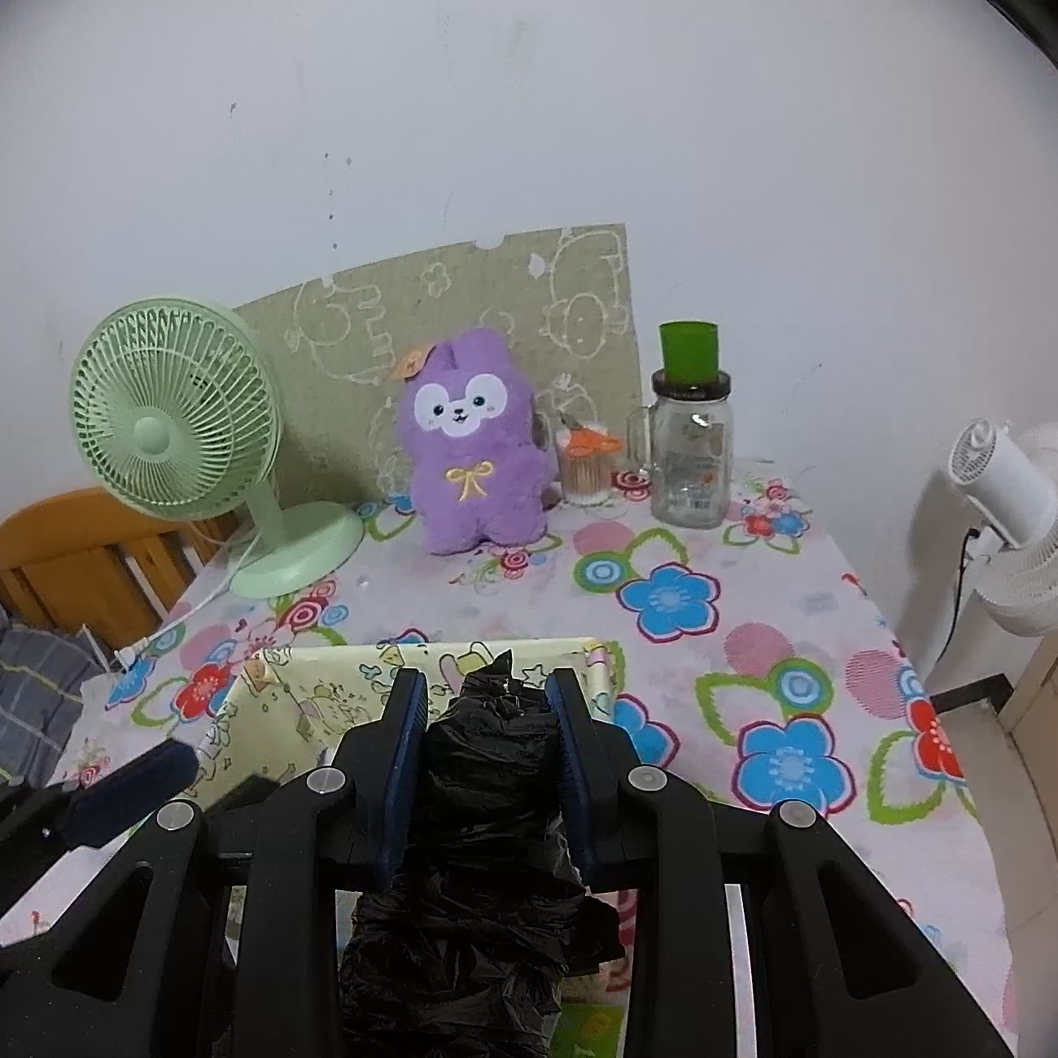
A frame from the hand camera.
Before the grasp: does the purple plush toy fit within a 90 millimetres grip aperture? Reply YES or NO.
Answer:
NO
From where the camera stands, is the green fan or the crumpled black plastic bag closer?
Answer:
the crumpled black plastic bag
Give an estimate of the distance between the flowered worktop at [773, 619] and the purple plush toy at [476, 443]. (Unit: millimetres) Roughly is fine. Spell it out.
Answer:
two hundred ninety-five millimetres
